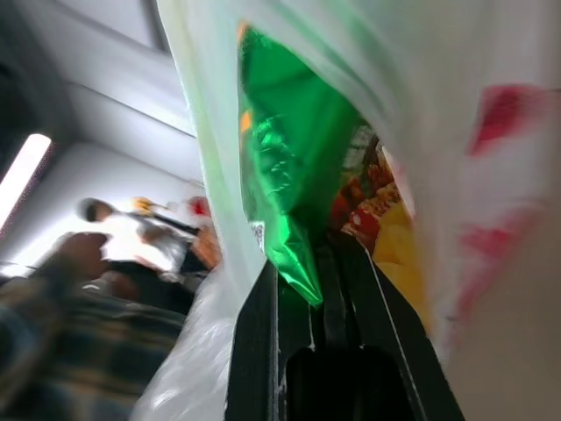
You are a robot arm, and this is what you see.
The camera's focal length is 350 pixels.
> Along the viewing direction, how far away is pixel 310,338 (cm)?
6.0
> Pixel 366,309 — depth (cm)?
6.3
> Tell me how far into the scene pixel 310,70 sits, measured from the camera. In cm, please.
6.9
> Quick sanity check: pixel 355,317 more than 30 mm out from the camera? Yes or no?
yes
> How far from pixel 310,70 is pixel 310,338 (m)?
0.051
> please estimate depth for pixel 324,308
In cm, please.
6.4
